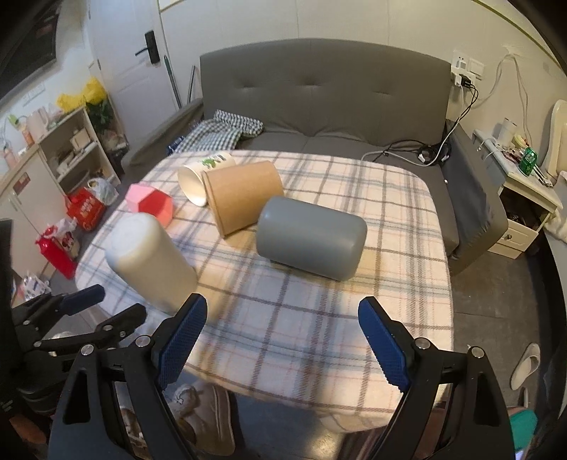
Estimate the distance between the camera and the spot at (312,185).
34.2 centimetres
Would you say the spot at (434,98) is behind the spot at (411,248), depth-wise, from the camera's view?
yes
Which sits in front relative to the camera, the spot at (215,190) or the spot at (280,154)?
the spot at (215,190)
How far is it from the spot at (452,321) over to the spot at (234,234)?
29.8 centimetres
